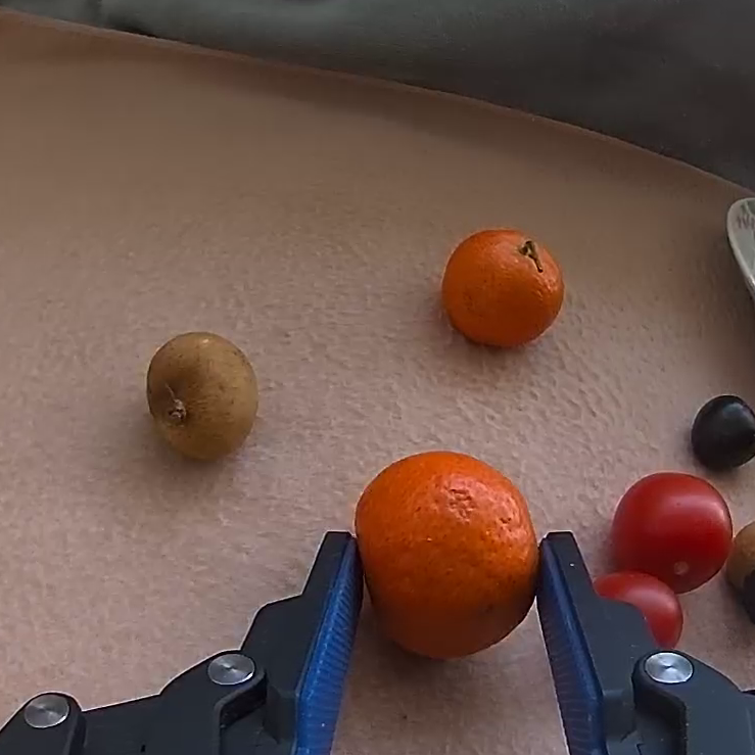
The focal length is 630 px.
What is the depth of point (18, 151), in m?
0.178
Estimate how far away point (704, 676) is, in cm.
7.4
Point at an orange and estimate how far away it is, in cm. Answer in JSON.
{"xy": [441, 527], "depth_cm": 10.7}
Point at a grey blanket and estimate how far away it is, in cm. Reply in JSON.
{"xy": [737, 34], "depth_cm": 23.9}
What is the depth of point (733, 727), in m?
0.063
